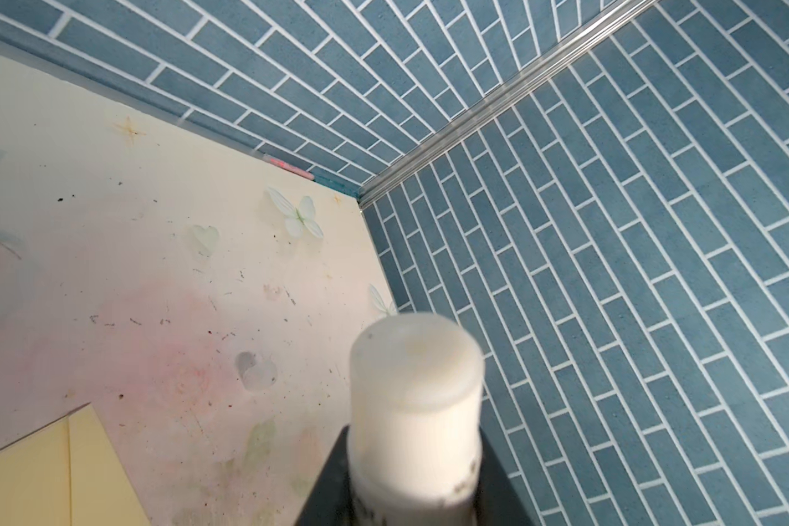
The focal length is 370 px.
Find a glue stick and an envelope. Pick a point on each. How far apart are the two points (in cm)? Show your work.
Glue stick: at (418, 379), depth ≈ 5.9 cm
Envelope: at (6, 483), depth ≈ 22.6 cm
Offset in the image plane ≈ 27.7 cm
Depth offset = 22.6 - 5.9 = 16.7 cm
Distance = sqrt(offset in the image plane^2 + depth offset^2) = sqrt(27.7^2 + 16.7^2) = 32.3 cm
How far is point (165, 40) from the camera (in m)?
0.428
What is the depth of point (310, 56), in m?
0.518
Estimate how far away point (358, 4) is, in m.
0.480
